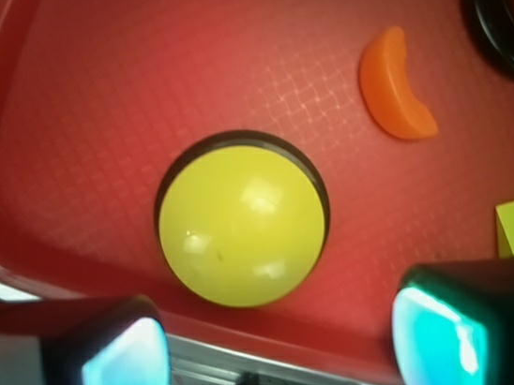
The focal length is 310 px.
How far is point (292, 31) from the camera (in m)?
0.154
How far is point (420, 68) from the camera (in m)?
0.163
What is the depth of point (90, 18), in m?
0.143
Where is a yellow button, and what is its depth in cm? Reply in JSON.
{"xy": [244, 217], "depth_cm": 12.6}
